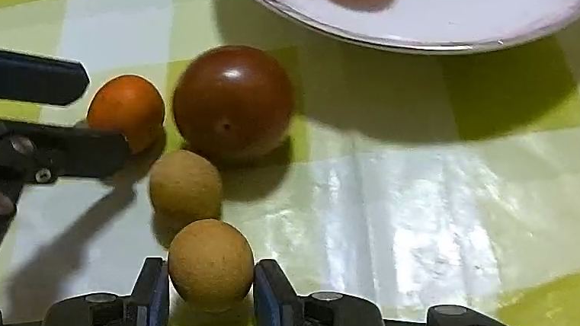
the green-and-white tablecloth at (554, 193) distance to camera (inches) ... 6.7
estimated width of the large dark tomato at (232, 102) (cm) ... 4.2
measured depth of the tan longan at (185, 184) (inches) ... 7.3
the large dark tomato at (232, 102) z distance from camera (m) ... 0.181
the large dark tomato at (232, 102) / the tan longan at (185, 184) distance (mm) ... 31
